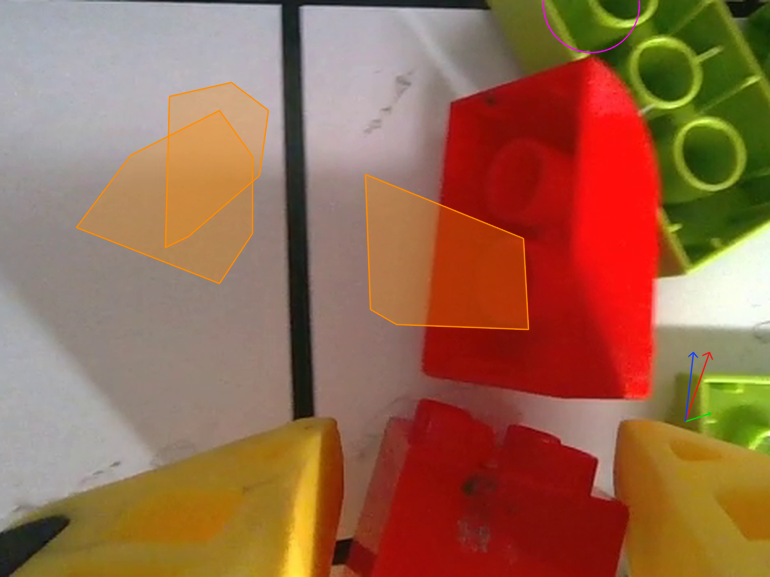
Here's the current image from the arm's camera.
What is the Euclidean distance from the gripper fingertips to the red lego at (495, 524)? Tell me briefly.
Distance is 1.1 centimeters.

